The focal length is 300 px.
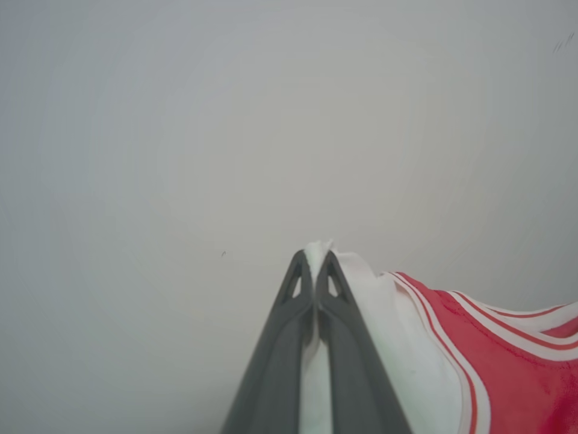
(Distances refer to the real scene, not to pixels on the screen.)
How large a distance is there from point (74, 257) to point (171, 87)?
0.928 ft

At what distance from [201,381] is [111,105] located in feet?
1.511

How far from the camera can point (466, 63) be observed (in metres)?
0.406

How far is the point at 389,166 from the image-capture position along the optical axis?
446 mm

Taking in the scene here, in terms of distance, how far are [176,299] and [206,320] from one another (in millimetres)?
62

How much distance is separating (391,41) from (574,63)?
1.083 feet

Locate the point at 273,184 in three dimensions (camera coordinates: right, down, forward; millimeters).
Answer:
(-22, -48, 436)

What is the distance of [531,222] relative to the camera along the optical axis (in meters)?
0.497

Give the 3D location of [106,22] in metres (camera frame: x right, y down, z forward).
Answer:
(-0.212, -0.226, 0.348)

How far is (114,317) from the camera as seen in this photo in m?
0.487

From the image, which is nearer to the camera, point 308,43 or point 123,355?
point 308,43

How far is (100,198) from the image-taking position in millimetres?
425

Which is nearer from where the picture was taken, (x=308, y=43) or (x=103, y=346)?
(x=308, y=43)

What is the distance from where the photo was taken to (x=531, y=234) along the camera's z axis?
0.504 m

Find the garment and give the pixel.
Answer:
[536,374]

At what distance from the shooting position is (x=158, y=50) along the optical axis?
0.366 m

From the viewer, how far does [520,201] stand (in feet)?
1.586
